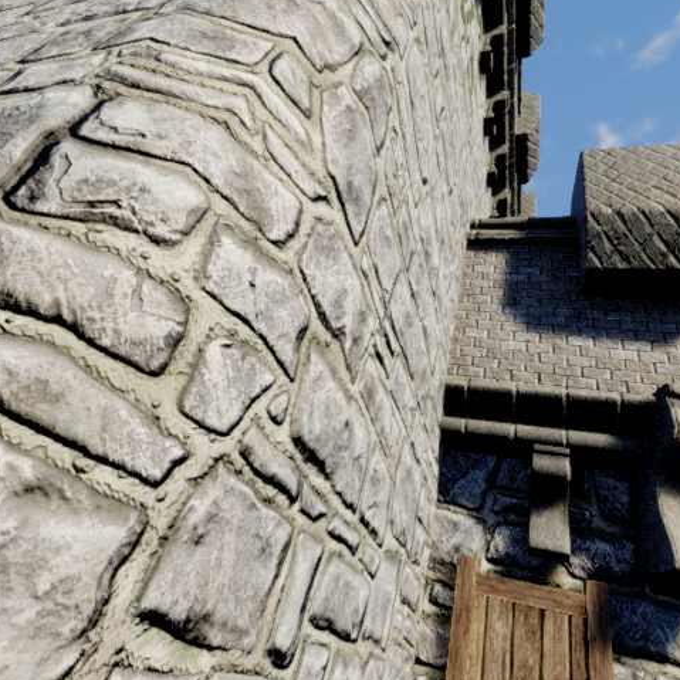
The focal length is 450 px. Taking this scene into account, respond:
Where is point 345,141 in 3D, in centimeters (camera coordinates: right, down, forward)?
(3, -89, 196)

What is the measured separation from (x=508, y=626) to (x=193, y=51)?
4.35 m

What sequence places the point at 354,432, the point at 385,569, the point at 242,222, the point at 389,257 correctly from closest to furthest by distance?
the point at 242,222 → the point at 354,432 → the point at 389,257 → the point at 385,569

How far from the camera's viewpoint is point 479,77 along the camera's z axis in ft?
19.8

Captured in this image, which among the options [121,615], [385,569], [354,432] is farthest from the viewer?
[385,569]

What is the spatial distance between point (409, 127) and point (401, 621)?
11.1 ft

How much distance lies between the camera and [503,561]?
157 inches

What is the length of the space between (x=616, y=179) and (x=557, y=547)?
3.81 meters

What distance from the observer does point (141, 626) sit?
43.3 inches

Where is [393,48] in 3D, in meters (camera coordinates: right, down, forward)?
(0.31, -1.69, 2.47)

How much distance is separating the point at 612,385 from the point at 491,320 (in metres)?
1.33

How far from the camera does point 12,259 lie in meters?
1.12

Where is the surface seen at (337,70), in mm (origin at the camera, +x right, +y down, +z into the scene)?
(-12, -1245, 2000)

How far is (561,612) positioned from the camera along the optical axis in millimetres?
3632

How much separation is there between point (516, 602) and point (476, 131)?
553 centimetres

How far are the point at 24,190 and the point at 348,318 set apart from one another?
1246mm

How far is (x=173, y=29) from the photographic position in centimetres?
174

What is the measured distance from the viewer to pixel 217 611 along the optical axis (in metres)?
1.36

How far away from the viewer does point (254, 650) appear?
1551 millimetres

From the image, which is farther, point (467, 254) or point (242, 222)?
point (467, 254)

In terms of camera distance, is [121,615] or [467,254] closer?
[121,615]

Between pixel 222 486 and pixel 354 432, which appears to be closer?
pixel 222 486

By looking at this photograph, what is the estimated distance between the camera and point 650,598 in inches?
139
